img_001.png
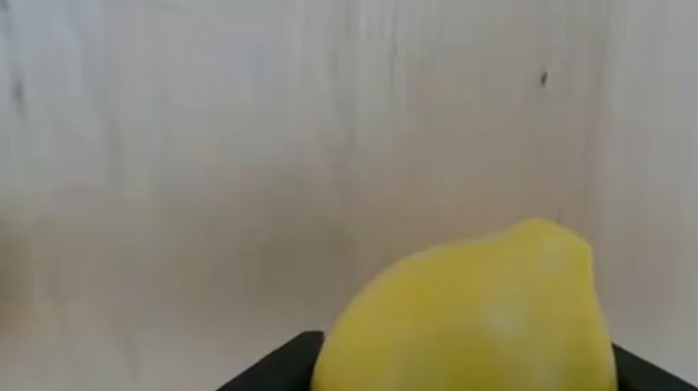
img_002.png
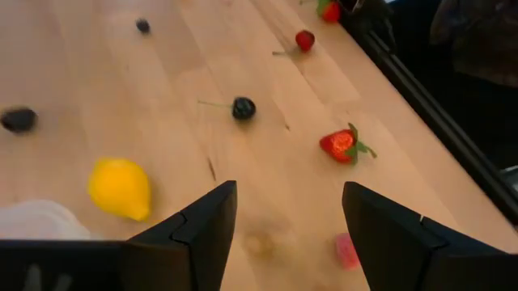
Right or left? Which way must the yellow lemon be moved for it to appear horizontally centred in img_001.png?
left
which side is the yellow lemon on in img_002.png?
left
